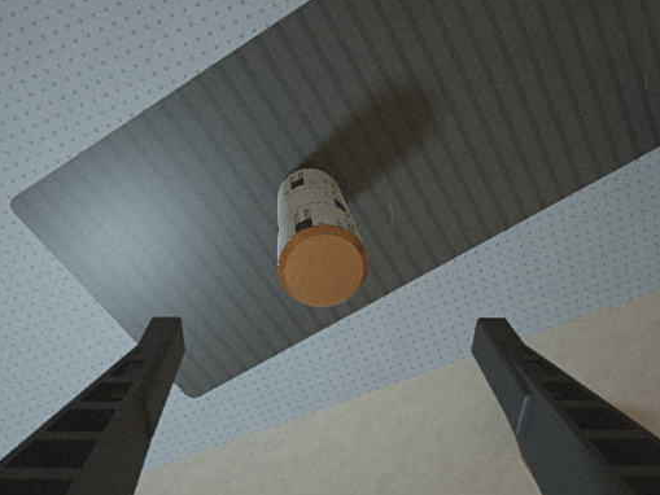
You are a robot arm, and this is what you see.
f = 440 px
The vector from the can at <318, 241> to the spot at <248, 18> has a length of 0.18 meters.
The depth of the spot at <248, 18> is 0.31 meters.
The spot at <300, 99> sits 0.34 meters from the camera.
In this photo, of the can at <318, 241> and the spot at <346, 182>, the one closer to the camera is the can at <318, 241>.
Of the spot at <327, 255> and the spot at <61, 180>, the one in front from the camera's view is the spot at <327, 255>.
Of the spot at <36, 106> and the spot at <572, 153>, the one in front from the camera's view is the spot at <36, 106>.
